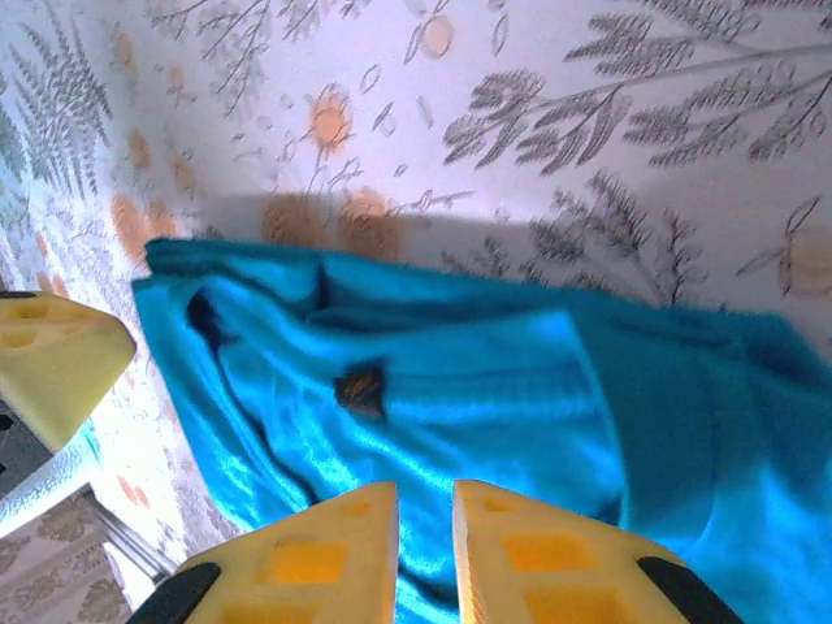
**Question:** The gripper must shift which way to line up with the small dark label at pixel (359, 389), left or right?
A. left
B. right
**Answer:** A

**Question:** With depth held fixed, what translation aligns the gripper with the cloth at pixel (674, 425)?
A. right: 5 cm / up: 1 cm
B. left: 5 cm / up: 1 cm
**Answer:** A

**Question:** Distance from the jaw tips to the small dark label at pixel (359, 389) along the approach axis?
A. 5 cm
B. 10 cm
C. 15 cm
D. 7 cm
**Answer:** A

